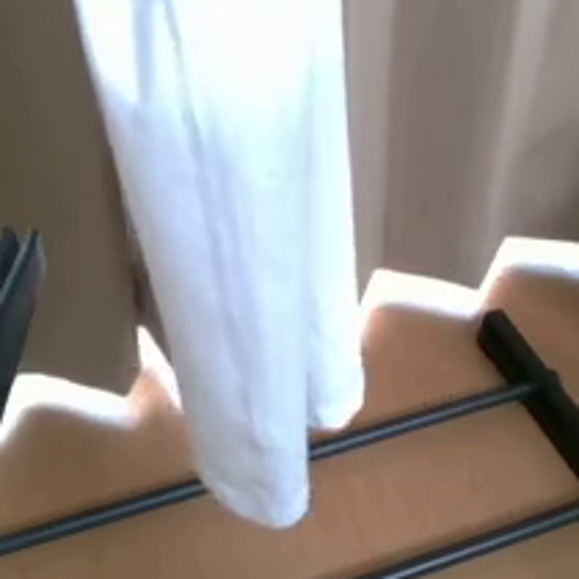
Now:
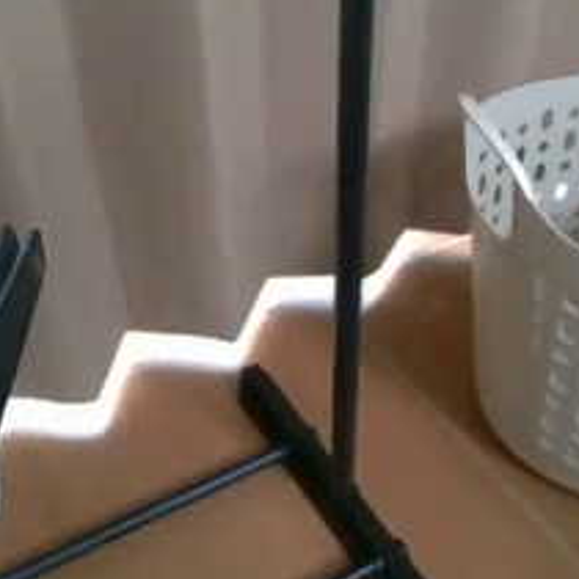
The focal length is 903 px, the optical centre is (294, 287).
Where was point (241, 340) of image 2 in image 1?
[481, 289]
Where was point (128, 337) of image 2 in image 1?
[377, 274]
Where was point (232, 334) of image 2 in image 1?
[476, 283]
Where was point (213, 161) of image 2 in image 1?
[500, 110]
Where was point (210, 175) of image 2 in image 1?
[495, 123]
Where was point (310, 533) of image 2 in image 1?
[546, 464]
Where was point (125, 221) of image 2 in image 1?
[402, 161]
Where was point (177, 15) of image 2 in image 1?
out of view
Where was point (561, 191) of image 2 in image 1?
out of view
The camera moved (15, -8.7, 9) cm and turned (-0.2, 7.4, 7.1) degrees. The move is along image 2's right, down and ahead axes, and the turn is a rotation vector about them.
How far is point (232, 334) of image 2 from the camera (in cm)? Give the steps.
In image 1: (476, 283)
Lens distortion: small
Corrected for the turn = (476, 283) rotated by (0.2, -7.4, -7.1) degrees = (355, 265)
Parallax in x = 355 - 232 = 123 px
Pixels from centre = 355 - 294 = 61 px
Depth = (focal length * move right - pixels from centre * move ahead) / parallax = (903 * 15 - 61 * 9) / 123 = (13545 - 549) / 123 = 12996 / 123 = 105.7 cm
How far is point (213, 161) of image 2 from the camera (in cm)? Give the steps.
In image 1: (500, 110)
Lens distortion: small
Corrected for the turn = (500, 110) rotated by (0.2, -7.4, -7.1) degrees = (358, 94)
Parallax in x = 358 - 213 = 145 px
Pixels from centre = 358 - 294 = 64 px
Depth = (focal length * move right - pixels from centre * move ahead) / parallax = (903 * 15 - 64 * 9) / 145 = (13545 - 576) / 145 = 12969 / 145 = 89.4 cm
